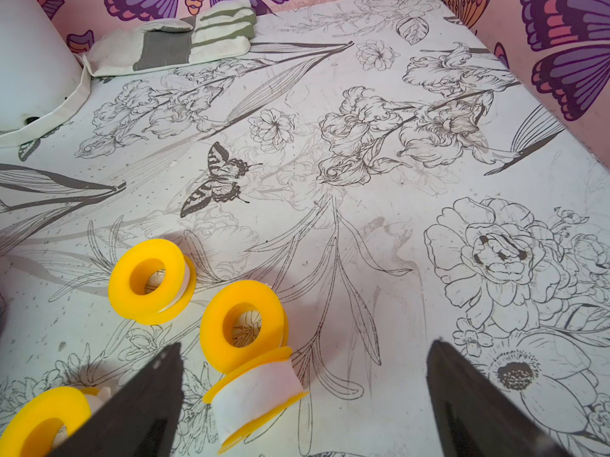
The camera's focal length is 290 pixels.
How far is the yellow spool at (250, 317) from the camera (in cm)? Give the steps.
Real span ~ 5.9 cm
Opposite edges: (200, 344), (280, 302)
Span in pixels = sqrt((280 - 200)**2 + (344 - 302)**2) = 90 px
Depth = focal length * real span / span in pixels = 290 * 5.9 / 90 = 19.0 cm
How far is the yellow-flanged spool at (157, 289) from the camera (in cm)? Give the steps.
Real span ~ 6.3 cm
Opposite edges: (124, 254), (179, 313)
Span in pixels = sqrt((179 - 124)**2 + (313 - 254)**2) = 81 px
Depth = focal length * real span / span in pixels = 290 * 6.3 / 81 = 22.6 cm
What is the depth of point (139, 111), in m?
0.36
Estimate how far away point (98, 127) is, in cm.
35.3
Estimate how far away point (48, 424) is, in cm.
18.1
